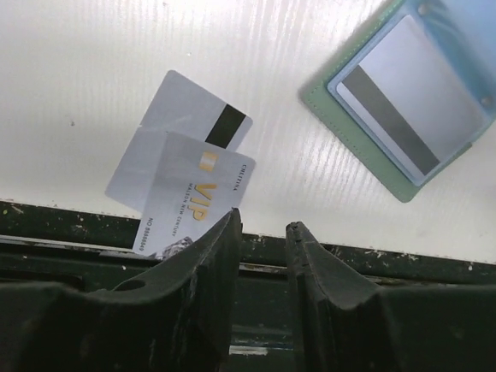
1. If you stood behind the camera looking the way it points, which hand would be on the side of the card holder at (455,52): left or right? Answer in JSON.
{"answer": "right"}
2. Say the card holder at (455,52) is blown rightward. Does it drift toward the middle or the edge of the image? Answer in JSON.
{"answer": "the edge"}
